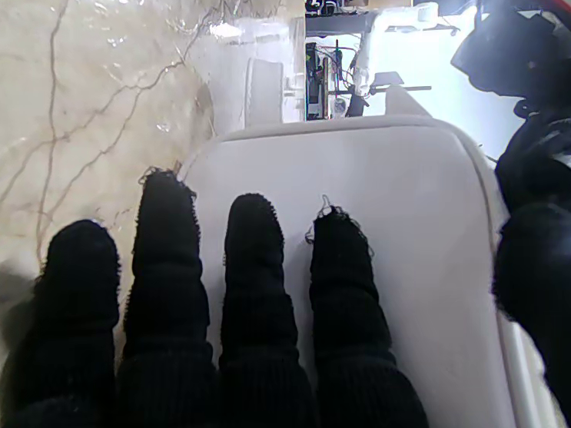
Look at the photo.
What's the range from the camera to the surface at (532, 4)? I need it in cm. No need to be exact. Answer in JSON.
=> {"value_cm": 24}
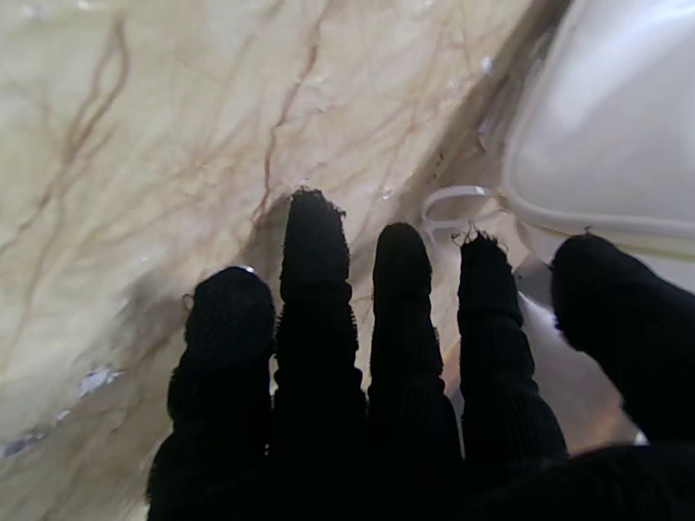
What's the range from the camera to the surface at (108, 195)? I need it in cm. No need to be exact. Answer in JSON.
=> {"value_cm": 9}
